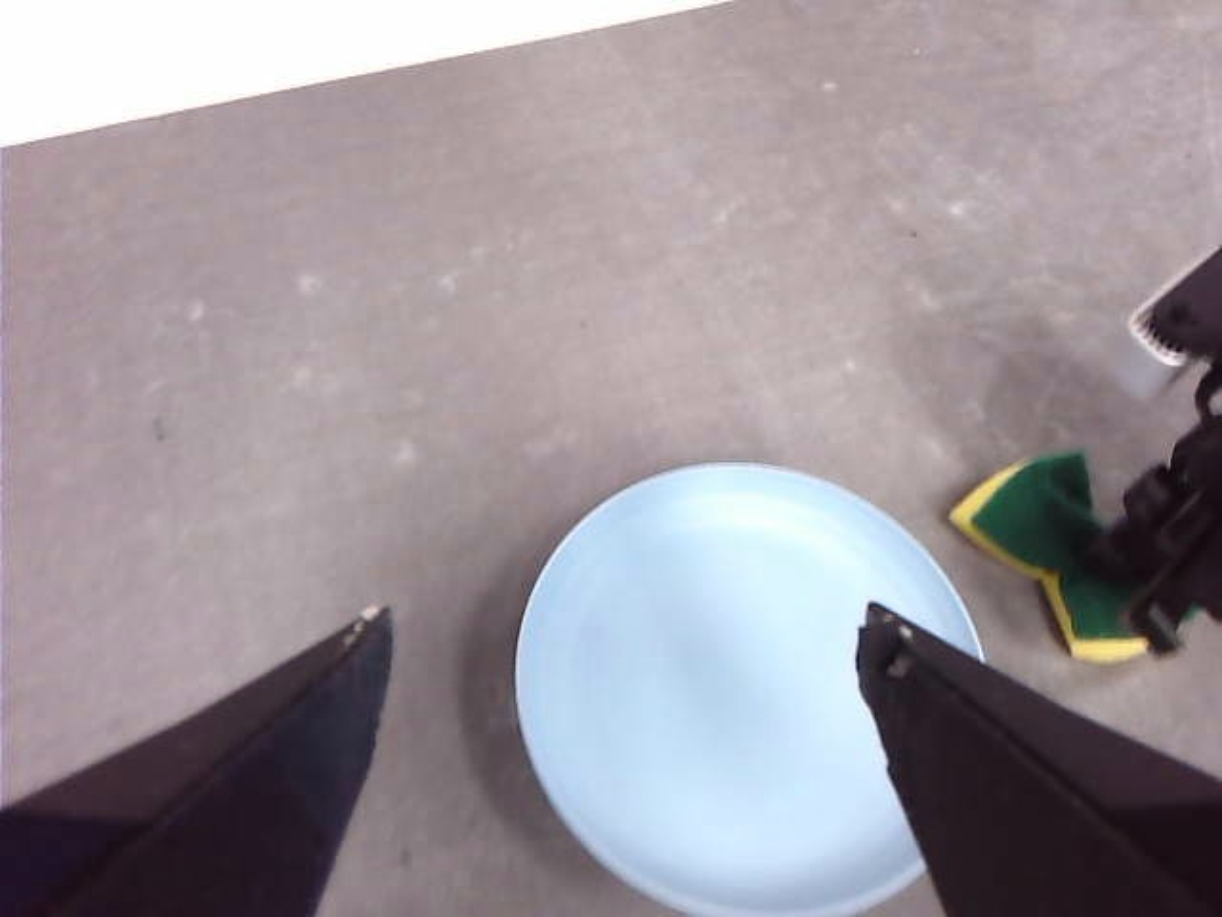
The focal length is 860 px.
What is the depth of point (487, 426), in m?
0.472
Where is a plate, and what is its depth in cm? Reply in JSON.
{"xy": [697, 726], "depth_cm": 37.8}
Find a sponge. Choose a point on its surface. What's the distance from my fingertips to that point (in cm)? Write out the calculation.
Where the fingertips would meet: at (632, 668), depth ≈ 12.3 cm
Sponge: at (1028, 514), depth ≈ 41.0 cm
Forward = object depth − fingertip depth = 41.0 − 12.3 = 28.7 cm
Right of the fingertips ≈ 18.9 cm
Down from the fingertips ≈ -0.4 cm
Straight-line distance = √(forward² + right² + down²) = √(28.7² + 18.9² + (-0.4)²) = 34.4 cm
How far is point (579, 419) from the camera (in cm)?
47.7
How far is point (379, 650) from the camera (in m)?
0.119
